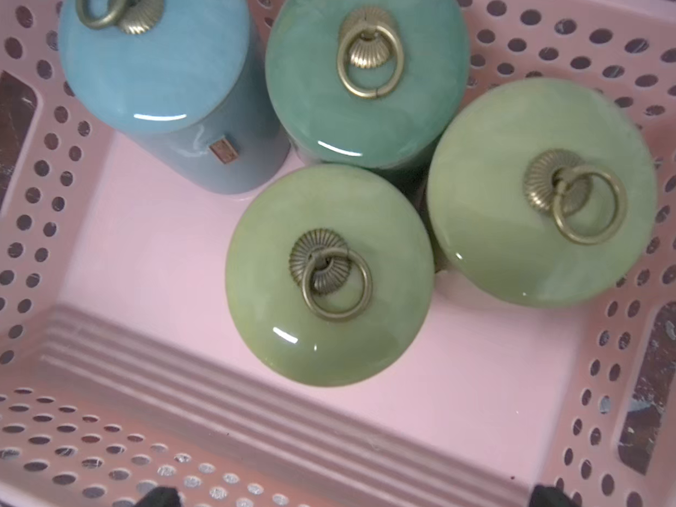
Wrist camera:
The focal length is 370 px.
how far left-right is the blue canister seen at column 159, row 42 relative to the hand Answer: left: 75 millimetres
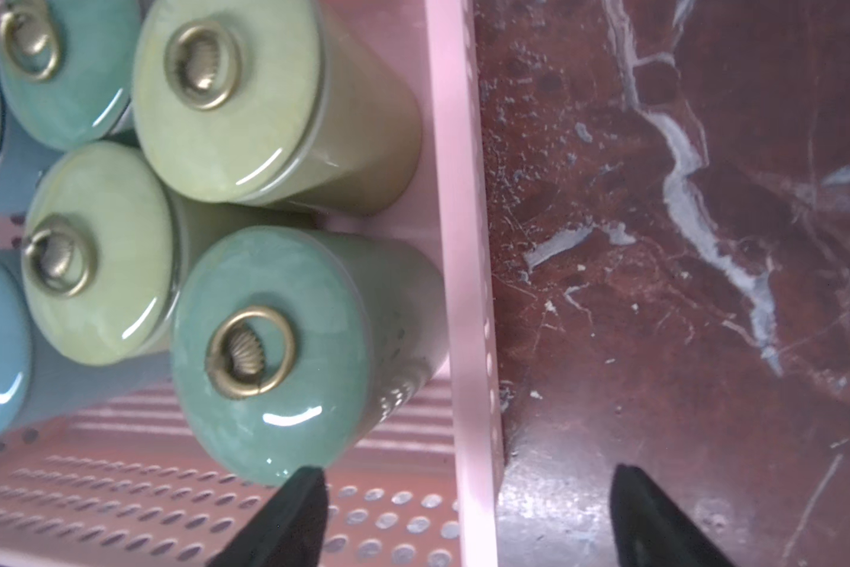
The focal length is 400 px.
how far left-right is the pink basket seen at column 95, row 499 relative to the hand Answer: left: 196 millimetres
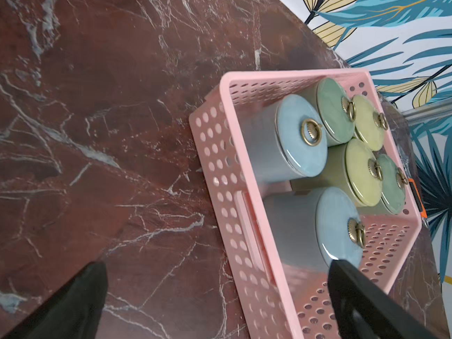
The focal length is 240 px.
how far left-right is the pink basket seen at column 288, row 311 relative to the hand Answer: right: 54 millimetres
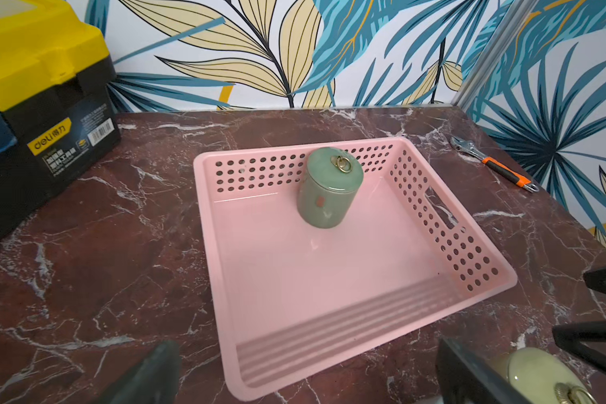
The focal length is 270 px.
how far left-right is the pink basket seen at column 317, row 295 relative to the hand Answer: right: 13 millimetres
